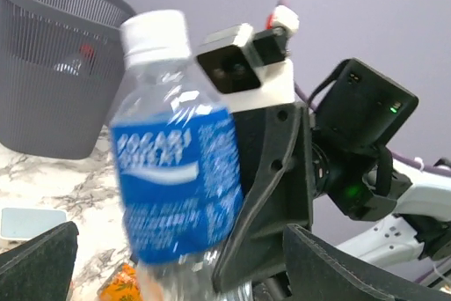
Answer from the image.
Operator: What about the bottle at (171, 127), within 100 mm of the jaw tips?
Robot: Yes.
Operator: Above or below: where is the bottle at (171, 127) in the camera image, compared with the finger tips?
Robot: Above.
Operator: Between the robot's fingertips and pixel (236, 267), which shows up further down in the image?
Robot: Pixel (236, 267).
